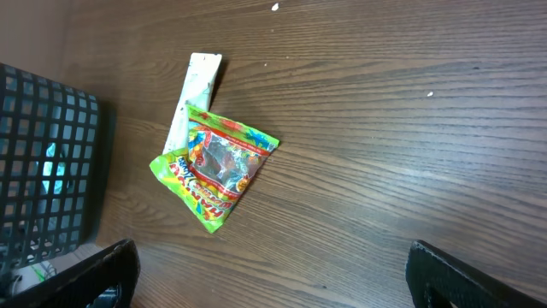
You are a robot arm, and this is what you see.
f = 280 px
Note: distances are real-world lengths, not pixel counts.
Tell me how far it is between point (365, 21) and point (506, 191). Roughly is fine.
24 cm
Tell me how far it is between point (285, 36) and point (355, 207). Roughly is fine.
26 cm
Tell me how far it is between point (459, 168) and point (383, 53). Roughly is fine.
15 cm
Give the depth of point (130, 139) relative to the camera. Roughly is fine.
60 cm
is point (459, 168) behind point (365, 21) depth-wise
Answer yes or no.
no
